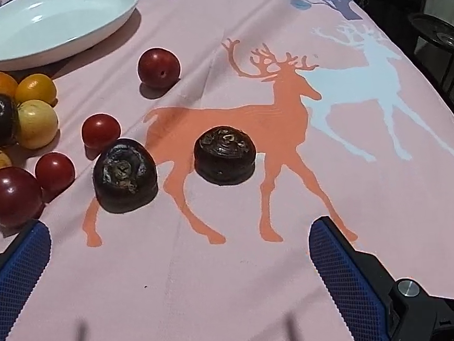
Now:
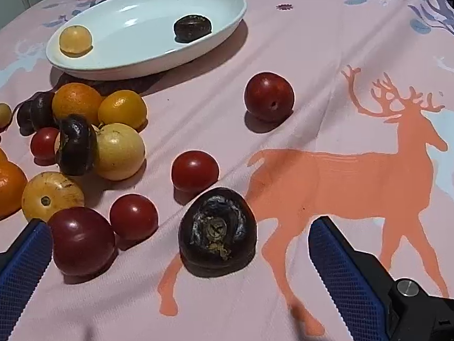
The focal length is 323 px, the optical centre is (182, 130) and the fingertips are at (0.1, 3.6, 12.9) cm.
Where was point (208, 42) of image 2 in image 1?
[105, 29]
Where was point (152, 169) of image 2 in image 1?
[65, 136]
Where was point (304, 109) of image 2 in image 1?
[189, 75]
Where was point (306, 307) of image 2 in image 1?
[206, 223]
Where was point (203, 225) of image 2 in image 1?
[111, 167]
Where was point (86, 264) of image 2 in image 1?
[20, 213]
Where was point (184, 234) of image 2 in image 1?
[98, 177]
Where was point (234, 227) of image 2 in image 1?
[137, 166]
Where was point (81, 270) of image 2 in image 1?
[16, 220]
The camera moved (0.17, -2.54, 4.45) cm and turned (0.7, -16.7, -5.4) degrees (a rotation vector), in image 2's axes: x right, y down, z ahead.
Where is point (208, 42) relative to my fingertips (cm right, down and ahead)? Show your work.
In image 1: (105, 29)
Lens distortion: too large to triangulate
Depth by eye ≈ 30.2 cm
Right of the camera ≈ 2.5 cm
Down from the camera ≈ -8.5 cm
From the fingertips = (right, down, depth) - fingertips = (2.5, -8.5, 30.2) - (0.1, 3.6, 12.9) = (2.4, -12.1, 17.3) cm
Is that point where the fingertips would close? no
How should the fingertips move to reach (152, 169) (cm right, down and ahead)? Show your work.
In image 1: (65, 136)
Lens distortion: small
Without the rotation = (65, 136) rotated by (-0.7, 16.7, 5.4) degrees = (164, 133)
Parallax in y = 133 - 169 = -36 px
Pixels from centre = 133 - 130 = 3 px
Depth = (focal length × move down - pixels from centre × move ahead) / parallax = (323 × (-2.54) - 3 × 4.45) / (-36) = (-820.42 - 13.35) / (-36) = -833.77 / (-36) = 23.2 cm
Right of the camera = (x - centre x) × depth / focal length = (152 - 182) × 23.2 / 323 = -2.2 cm
Down from the camera = (y - centre y) × depth / focal length = (169 - 130) × 23.2 / 323 = 2.8 cm
From the fingertips = (right, down, depth) - fingertips = (-2.2, 2.8, 23.2) - (0.1, 3.6, 12.9) = (-2.3, -0.8, 10.3) cm
Is that point where the fingertips would close? no
